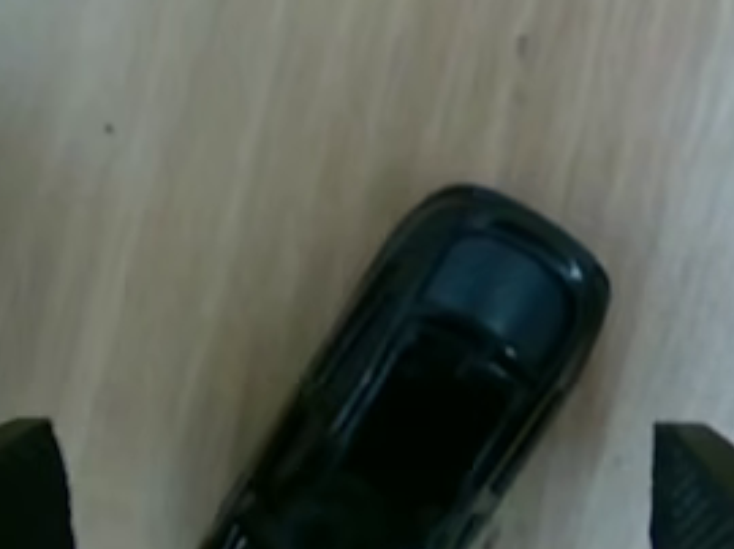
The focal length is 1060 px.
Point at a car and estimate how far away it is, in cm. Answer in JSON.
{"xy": [422, 409], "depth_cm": 12.0}
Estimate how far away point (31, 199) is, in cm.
13.5
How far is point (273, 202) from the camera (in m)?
0.136
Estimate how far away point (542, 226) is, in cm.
12.2
